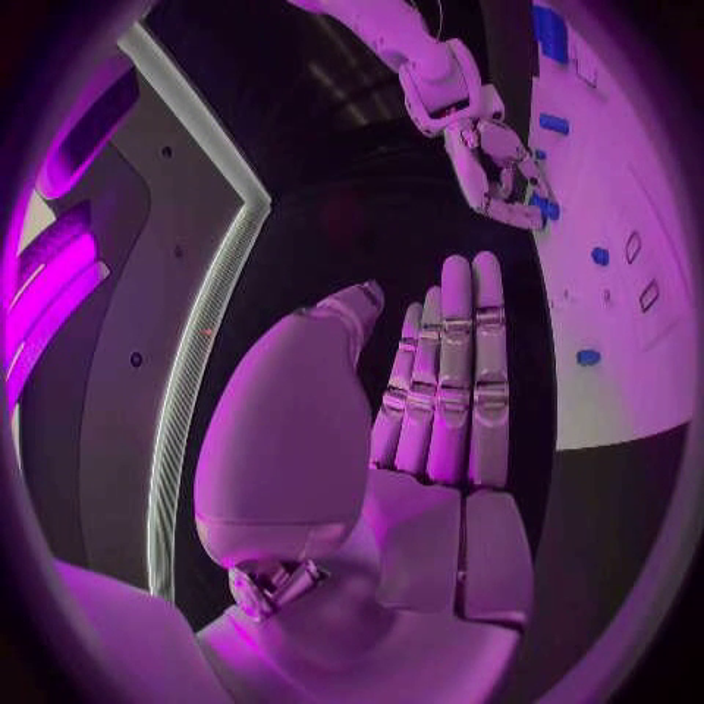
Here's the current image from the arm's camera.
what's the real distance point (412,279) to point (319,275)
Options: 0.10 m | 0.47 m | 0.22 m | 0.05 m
0.47 m
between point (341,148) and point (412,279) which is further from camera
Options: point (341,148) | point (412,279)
point (341,148)
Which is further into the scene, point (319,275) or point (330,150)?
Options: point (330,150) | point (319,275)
point (330,150)
